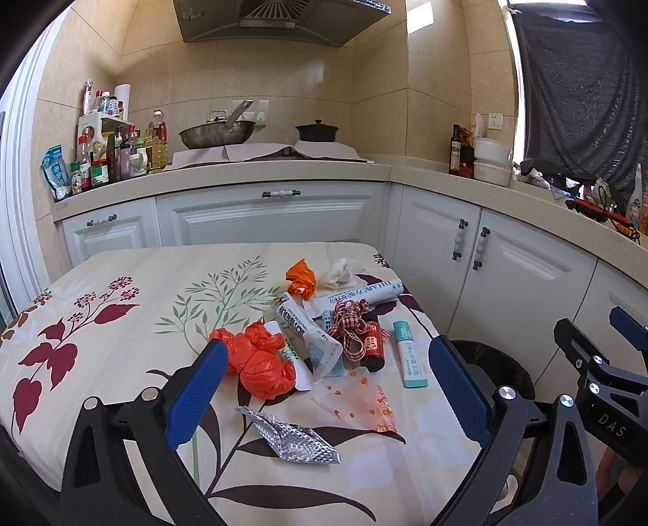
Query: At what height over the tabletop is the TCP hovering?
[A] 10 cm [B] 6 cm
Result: [A] 10 cm
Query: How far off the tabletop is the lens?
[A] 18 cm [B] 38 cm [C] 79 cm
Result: [A] 18 cm
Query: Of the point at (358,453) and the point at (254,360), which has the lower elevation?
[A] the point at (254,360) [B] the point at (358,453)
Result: [B] the point at (358,453)
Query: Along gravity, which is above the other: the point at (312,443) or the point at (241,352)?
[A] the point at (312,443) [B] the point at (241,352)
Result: [B] the point at (241,352)
